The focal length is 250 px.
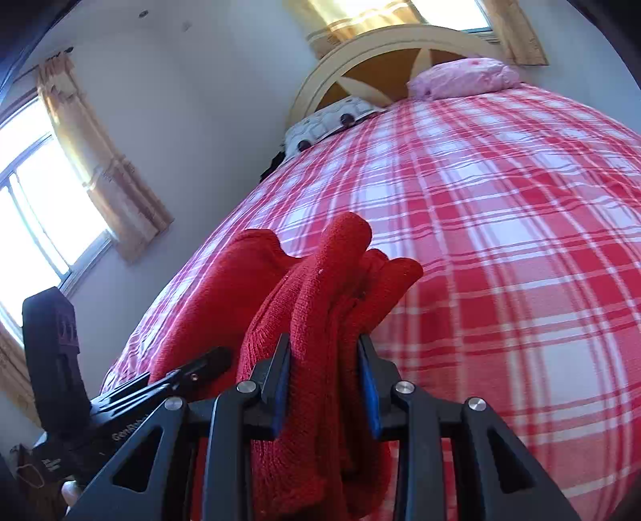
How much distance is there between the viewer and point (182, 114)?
139.1 cm

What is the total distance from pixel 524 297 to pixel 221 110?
89.72 inches

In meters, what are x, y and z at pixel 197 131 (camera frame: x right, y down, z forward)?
(-0.994, -1.145, 1.522)

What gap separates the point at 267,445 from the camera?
0.082 meters

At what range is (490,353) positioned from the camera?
0.134 m

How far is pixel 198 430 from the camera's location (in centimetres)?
6.3

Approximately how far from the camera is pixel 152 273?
4.029 ft

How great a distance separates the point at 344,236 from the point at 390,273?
0.108 ft

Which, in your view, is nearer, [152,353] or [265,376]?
[265,376]

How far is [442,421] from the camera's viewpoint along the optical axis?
65 millimetres

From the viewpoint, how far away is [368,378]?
8.7cm

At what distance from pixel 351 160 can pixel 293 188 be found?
0.186m

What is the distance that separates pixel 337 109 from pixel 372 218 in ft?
3.606

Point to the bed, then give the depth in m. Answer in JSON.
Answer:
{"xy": [501, 241], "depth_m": 0.194}

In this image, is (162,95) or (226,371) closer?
(226,371)

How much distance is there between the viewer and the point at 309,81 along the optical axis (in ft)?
4.233

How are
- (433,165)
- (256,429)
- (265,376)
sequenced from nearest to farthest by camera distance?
(256,429)
(265,376)
(433,165)

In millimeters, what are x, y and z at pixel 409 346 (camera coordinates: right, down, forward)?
(67, 54, 176)
